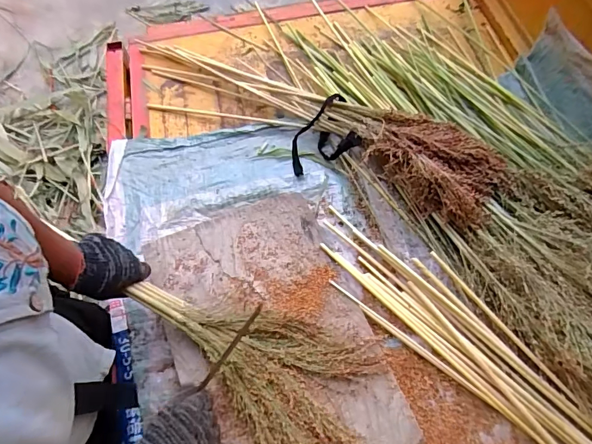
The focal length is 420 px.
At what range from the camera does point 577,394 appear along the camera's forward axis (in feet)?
2.026

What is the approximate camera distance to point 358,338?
0.638m

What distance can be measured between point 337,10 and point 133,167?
65.5cm

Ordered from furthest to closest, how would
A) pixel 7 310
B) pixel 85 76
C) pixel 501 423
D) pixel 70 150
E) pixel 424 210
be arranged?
pixel 85 76
pixel 70 150
pixel 424 210
pixel 501 423
pixel 7 310

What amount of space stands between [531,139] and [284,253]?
0.527 metres

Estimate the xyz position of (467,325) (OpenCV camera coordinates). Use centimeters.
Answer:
(28.6, 17.2, 68.2)

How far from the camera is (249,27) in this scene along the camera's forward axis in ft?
3.443

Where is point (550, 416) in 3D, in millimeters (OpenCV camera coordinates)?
(386, 295, 617)

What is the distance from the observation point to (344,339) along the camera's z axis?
636 millimetres

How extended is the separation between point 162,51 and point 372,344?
0.820 meters

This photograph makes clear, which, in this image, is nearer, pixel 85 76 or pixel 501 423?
pixel 501 423

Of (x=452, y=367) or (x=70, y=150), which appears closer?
(x=452, y=367)

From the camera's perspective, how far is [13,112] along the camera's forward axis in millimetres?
1656

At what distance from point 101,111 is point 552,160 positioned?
1.623m

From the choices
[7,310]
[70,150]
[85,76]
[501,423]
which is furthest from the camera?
[85,76]

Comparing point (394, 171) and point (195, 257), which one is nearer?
point (195, 257)

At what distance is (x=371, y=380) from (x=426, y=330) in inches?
5.39

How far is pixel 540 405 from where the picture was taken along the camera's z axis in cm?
62.5

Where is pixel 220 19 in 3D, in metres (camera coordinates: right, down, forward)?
(-0.192, -0.514, 1.060)

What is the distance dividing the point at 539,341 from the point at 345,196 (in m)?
0.410

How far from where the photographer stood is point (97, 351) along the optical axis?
508 millimetres

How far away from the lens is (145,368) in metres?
0.690

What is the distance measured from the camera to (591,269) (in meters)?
0.627
